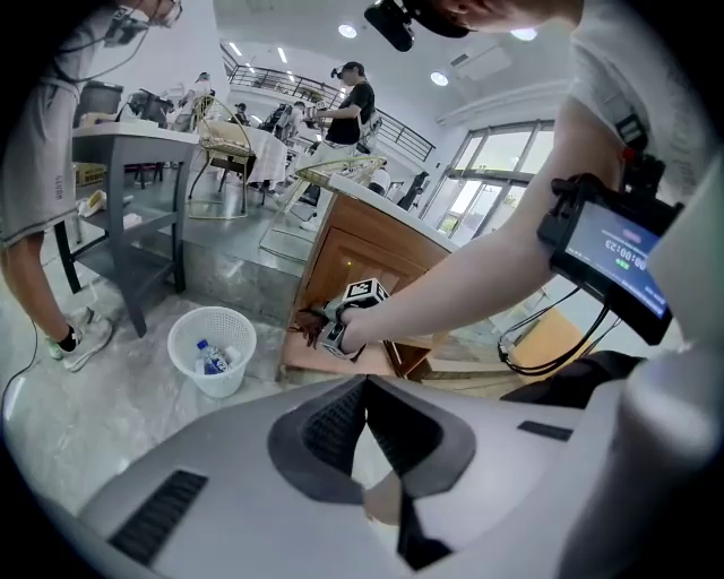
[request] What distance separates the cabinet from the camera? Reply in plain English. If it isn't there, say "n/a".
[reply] I'd say 38.3 cm.
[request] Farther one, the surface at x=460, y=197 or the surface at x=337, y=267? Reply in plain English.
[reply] Looks like the surface at x=460, y=197.
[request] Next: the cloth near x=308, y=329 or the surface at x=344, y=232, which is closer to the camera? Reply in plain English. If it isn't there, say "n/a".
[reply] It's the surface at x=344, y=232.
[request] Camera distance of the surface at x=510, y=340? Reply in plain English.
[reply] I'd estimate 185.4 cm.
